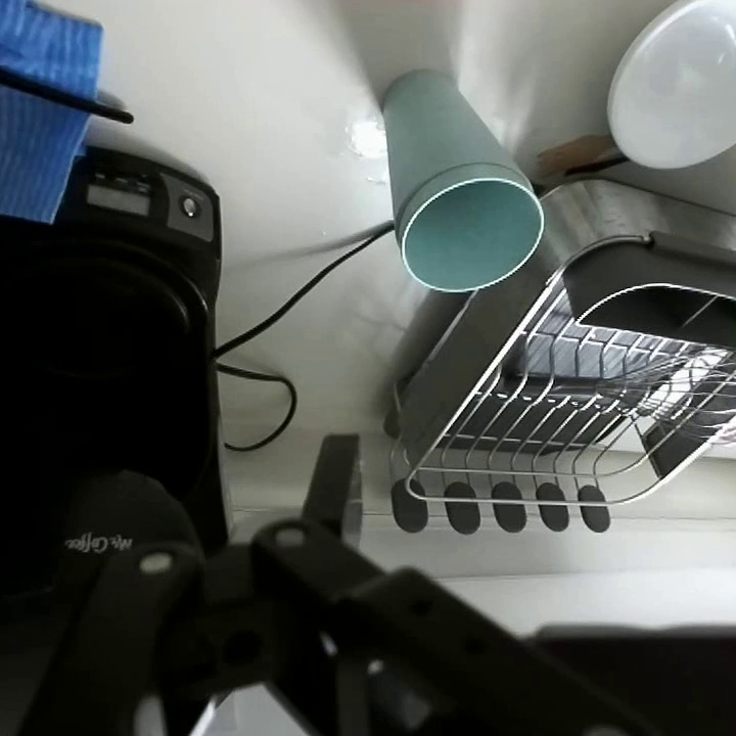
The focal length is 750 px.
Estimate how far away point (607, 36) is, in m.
0.523
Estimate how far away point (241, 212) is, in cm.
56.1
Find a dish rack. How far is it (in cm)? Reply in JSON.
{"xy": [596, 371], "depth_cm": 72.4}
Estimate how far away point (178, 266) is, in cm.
52.9
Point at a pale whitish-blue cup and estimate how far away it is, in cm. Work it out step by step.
Pixel: (469, 216)
Endpoints: (391, 187), (520, 171)
Apparent size = √((520 - 391)² + (187 - 171)²) = 130 px
Actual size ≈ 7.8 cm
Distance = focal length × actual size / apparent size = 750 × 7.8 / 130 = 45.0 cm
